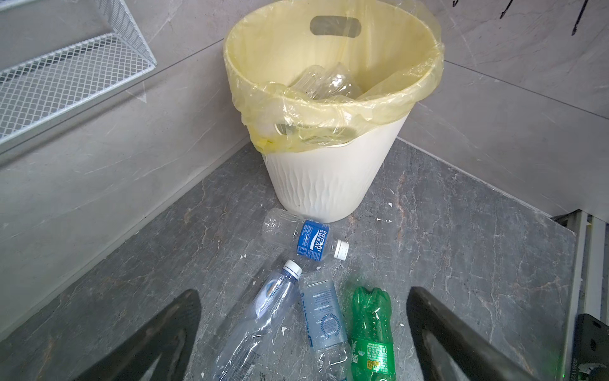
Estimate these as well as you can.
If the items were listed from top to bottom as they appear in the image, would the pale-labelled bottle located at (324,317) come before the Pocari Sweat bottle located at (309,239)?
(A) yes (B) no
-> B
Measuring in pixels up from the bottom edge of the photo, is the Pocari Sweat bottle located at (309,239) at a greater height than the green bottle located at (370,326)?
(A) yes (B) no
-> A
